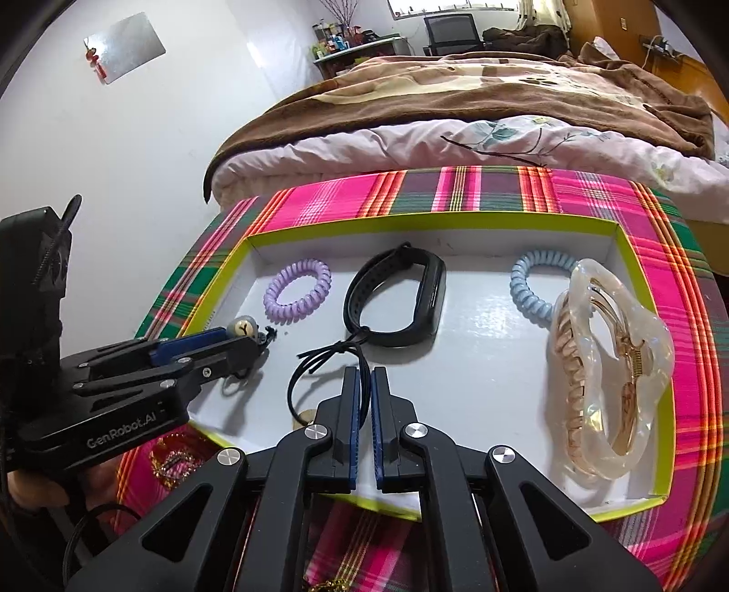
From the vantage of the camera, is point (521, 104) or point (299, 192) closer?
point (299, 192)

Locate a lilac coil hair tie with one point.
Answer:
[299,289]

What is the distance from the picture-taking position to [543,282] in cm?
13.8

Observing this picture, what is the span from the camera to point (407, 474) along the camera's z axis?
61 mm

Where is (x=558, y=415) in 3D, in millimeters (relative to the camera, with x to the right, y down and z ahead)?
(90, 51, 99)

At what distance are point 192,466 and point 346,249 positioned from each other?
0.189 m

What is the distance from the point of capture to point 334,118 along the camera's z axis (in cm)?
60.9

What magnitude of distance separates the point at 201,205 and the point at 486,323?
154.3 centimetres

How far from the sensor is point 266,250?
0.733 feet

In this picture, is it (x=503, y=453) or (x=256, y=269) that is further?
(x=256, y=269)

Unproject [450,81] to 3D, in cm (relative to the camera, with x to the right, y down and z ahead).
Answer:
(27.8, -70.9, 64.2)

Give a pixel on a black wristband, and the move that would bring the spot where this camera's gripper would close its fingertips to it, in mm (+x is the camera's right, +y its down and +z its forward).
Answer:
(395, 298), offset (19, -41, 40)

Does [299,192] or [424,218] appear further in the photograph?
[299,192]

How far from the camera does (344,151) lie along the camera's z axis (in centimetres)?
52.2

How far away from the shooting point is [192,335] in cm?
15.4

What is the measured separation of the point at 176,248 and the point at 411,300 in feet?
4.647

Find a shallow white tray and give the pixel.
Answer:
(643, 292)

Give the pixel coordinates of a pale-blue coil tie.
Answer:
(528, 295)

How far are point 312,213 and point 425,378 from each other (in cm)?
20.3

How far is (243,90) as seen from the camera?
1255 mm

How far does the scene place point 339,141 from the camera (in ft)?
1.729
